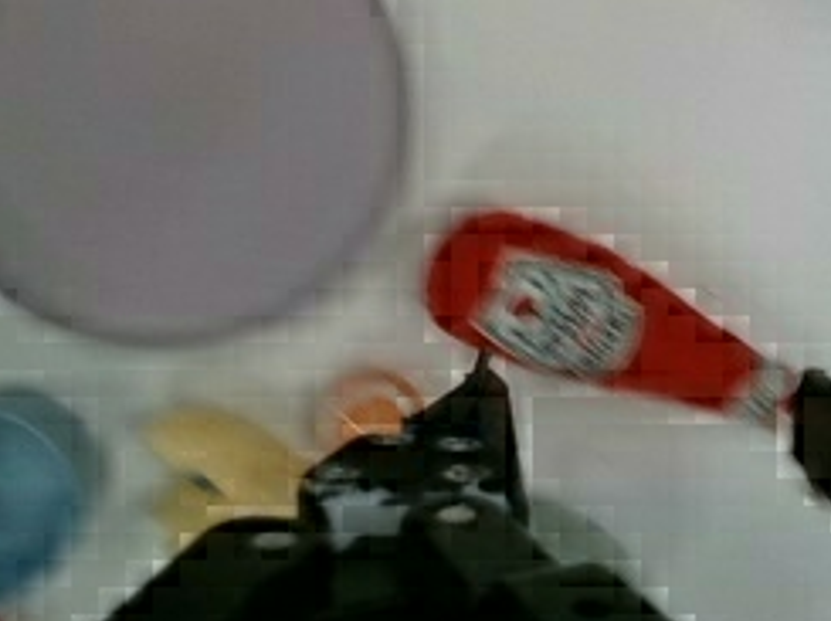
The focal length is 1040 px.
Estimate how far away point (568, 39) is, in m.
0.544
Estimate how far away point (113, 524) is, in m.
0.530
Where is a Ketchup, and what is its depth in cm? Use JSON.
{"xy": [581, 320], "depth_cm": 51.0}
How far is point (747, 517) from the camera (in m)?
0.532
